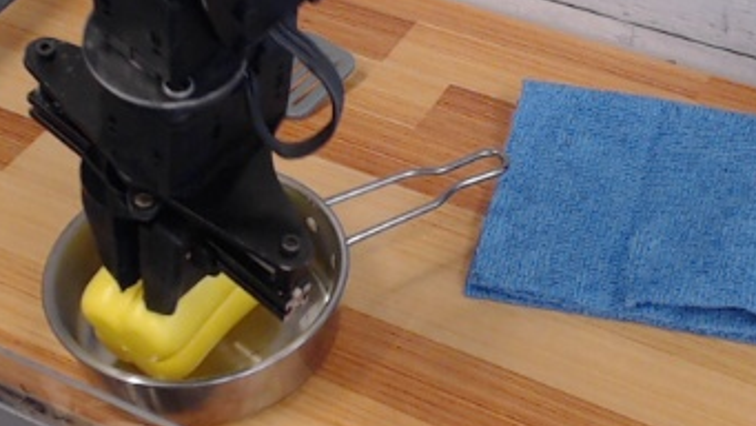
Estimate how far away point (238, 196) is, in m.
0.362
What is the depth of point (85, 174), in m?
0.378
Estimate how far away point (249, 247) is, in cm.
35.5
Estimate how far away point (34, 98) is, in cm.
39.3
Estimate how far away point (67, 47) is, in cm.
38.0
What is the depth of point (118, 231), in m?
0.396
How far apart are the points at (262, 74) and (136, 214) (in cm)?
7.2
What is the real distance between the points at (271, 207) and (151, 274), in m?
0.052
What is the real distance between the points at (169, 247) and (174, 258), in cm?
0.4
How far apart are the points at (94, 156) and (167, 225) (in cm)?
3.0
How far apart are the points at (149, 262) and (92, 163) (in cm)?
3.3
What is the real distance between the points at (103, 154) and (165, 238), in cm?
3.2
